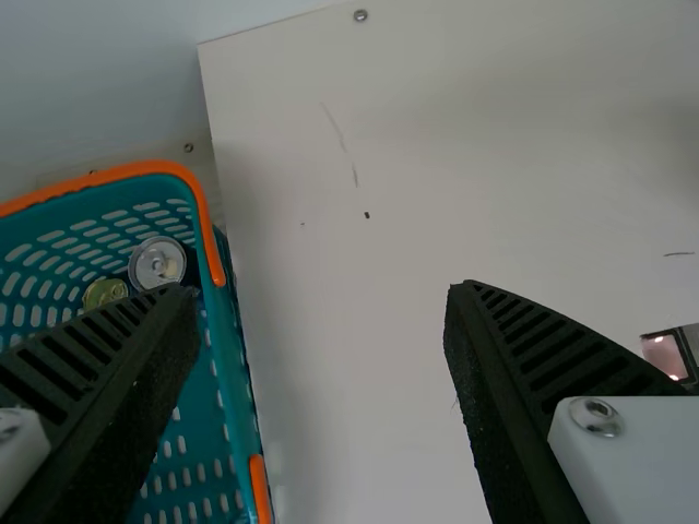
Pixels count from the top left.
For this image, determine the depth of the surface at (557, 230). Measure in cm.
35.7 cm
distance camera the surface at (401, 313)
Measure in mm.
358 mm
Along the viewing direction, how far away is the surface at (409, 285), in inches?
14.2 in
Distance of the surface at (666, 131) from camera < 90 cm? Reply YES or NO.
YES
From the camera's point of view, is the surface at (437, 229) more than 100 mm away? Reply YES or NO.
YES
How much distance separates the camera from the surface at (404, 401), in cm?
34.3 cm
